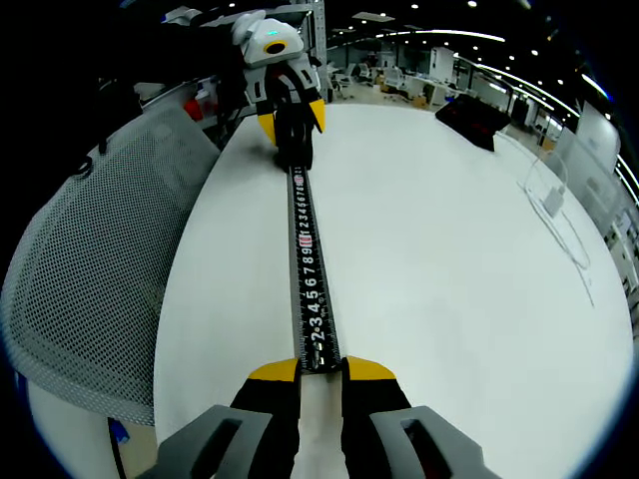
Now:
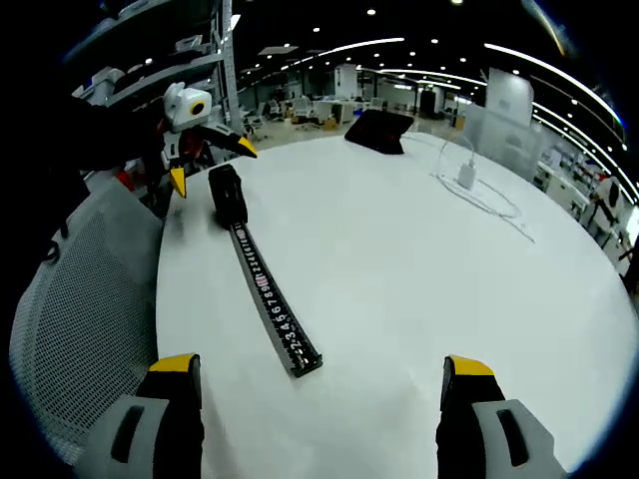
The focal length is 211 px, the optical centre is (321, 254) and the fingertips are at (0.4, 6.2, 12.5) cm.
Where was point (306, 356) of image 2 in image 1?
[325, 355]
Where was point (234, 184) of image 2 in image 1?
[303, 123]
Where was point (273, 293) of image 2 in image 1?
[313, 260]
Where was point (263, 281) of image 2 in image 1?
[306, 242]
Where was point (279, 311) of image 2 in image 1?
[313, 285]
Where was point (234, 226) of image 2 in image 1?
[293, 169]
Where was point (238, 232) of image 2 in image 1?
[296, 177]
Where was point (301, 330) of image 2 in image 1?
[331, 320]
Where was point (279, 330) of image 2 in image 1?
[304, 310]
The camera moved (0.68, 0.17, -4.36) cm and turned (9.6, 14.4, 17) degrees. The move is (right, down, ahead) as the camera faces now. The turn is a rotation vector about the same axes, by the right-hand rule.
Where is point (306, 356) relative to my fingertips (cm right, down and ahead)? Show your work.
Same point in image 1: (325, 355)
Lens distortion: small
Without the rotation = (325, 355) rotated by (-9.6, -14.4, -17) degrees = (308, 405)
Parallax in y = 405 - 356 = 49 px
Pixels from centre = 405 - 254 = 151 px
Depth = (focal length * move down - pixels from centre * move ahead) / parallax = (211 * 0.17 - 151 * (-4.36)) / 49 = (35.87 - (-658.36)) / 49 = 694.23 / 49 = 14.2 cm
Right of the camera ≈ -1.1 cm
Down from the camera ≈ 7.5 cm
From the fingertips = (right, down, depth) - fingertips = (-1.1, 7.5, 14.2) - (0.4, 6.2, 12.5) = (-1.5, 1.3, 1.7) cm
If I closed now, would that point be between the fingertips? no
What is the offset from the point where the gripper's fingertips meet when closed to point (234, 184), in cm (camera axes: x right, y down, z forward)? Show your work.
Same point in image 1: (303, 123)
Lens distortion: too large to triangulate
Depth ≈ 27.5 cm
Right of the camera ≈ -12.7 cm
Down from the camera ≈ -10.2 cm
From the fingertips = (right, down, depth) - fingertips = (-12.7, -10.2, 27.5) - (0.4, 6.2, 12.5) = (-13.1, -16.4, 15.0) cm
If I closed now, would that point be between the fingertips? no
